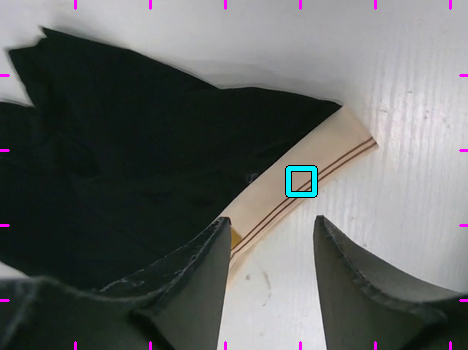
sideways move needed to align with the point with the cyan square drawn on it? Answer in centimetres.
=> 2.3 centimetres to the right
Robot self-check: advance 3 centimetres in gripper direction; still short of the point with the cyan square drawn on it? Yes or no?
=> yes
